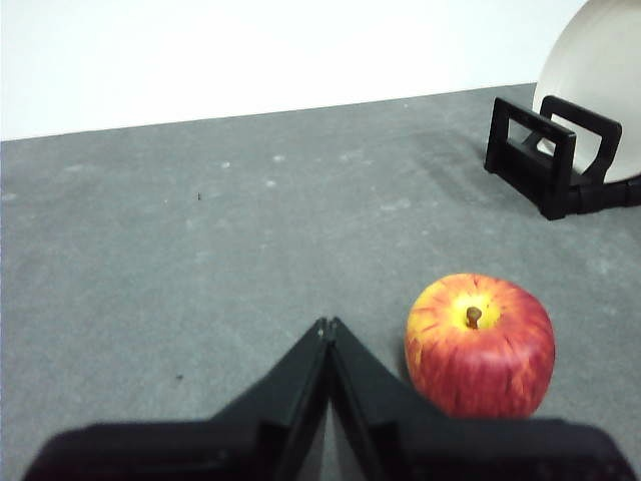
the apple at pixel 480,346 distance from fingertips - 10.1 centimetres
